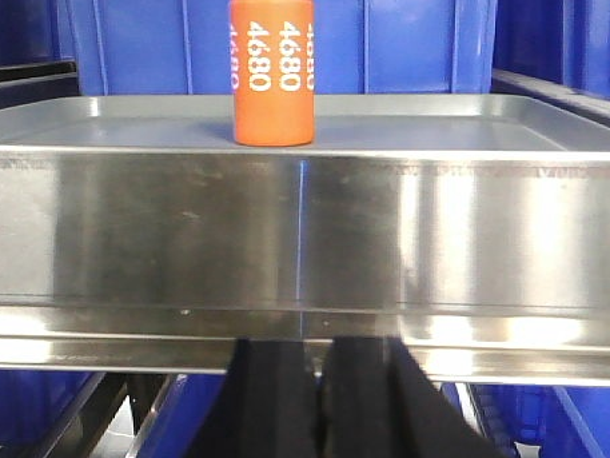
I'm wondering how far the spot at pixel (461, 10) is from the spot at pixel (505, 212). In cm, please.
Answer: 28.4 cm
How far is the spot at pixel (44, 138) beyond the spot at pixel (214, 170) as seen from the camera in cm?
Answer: 17.8 cm behind.
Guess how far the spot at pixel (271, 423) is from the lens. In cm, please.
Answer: 9.1 cm or so.
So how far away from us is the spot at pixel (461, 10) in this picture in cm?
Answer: The spot at pixel (461, 10) sits about 49.1 cm away.
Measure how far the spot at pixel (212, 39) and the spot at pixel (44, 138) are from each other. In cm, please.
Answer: ~15.0 cm
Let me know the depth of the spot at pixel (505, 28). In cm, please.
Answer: The depth is 80.3 cm.
